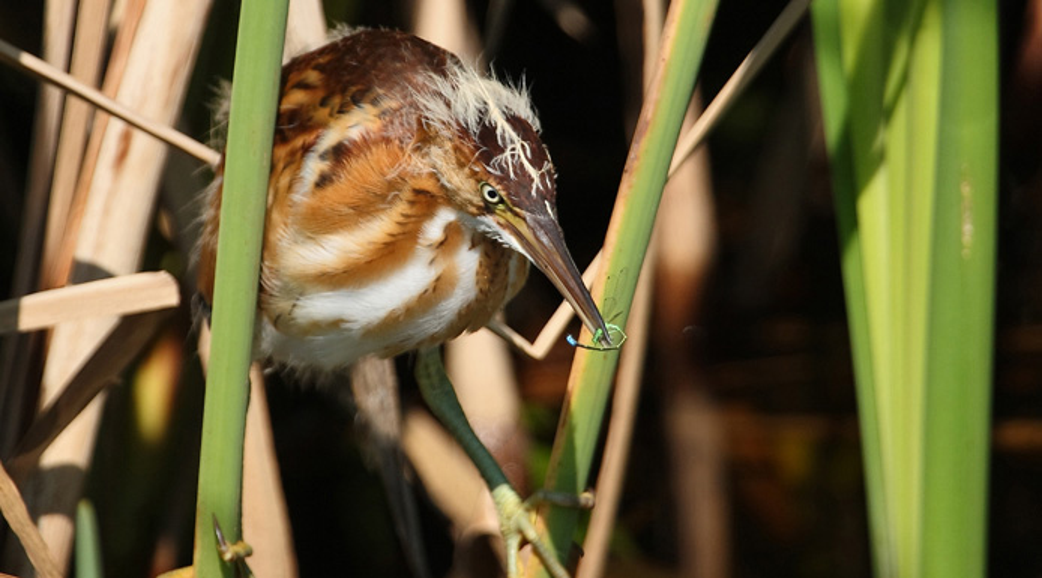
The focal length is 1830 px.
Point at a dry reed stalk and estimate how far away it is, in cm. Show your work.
Position in the image: (86, 386)
Endpoints: (11, 472), (153, 311)
Span in pixels = √((153 - 11)² + (472 - 311)²) = 215 px
Actual span ≈ 5.6 cm
Depth = focal length × actual span / span in pixels = 1830 × 5.6 / 215 = 47.7 cm
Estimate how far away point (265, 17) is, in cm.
35.2
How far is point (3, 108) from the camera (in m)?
0.620
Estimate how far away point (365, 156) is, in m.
0.458
